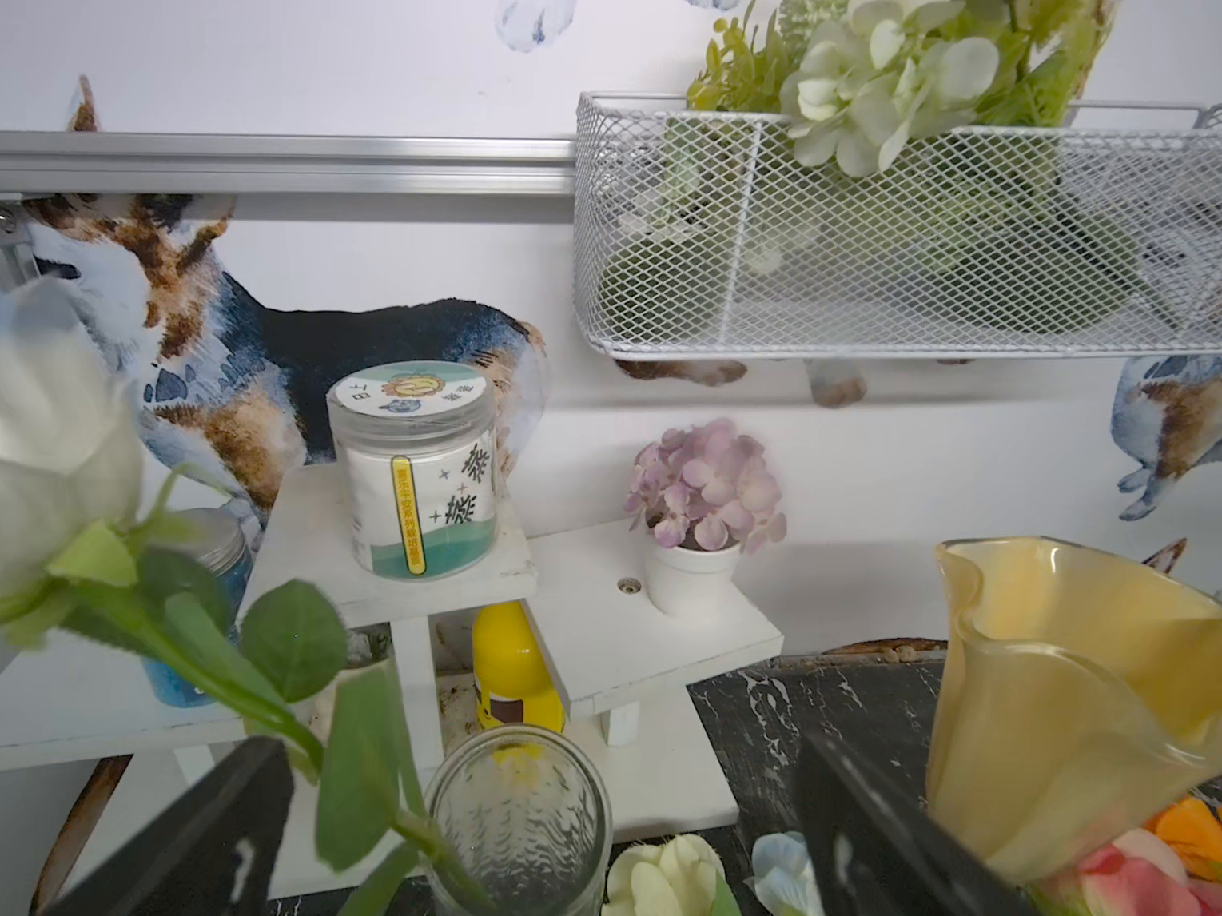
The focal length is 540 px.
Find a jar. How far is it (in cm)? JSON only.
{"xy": [411, 414], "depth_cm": 24.4}
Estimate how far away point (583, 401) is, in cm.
43.6
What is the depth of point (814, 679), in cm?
52.3
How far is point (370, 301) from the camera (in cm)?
39.3
